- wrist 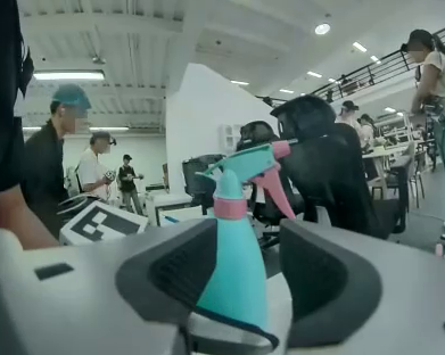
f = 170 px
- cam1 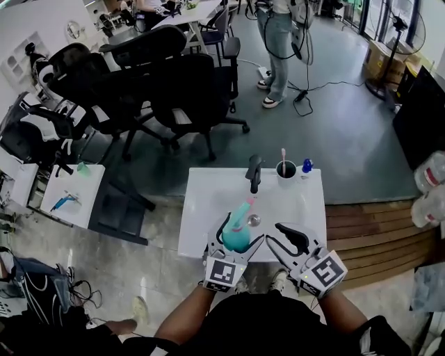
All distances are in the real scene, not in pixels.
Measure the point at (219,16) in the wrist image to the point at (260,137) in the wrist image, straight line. about 15.7 feet
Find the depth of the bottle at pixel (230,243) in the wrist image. about 0.5 feet
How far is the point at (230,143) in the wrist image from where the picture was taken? about 13.5 feet
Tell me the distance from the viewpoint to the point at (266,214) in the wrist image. about 4.4 feet
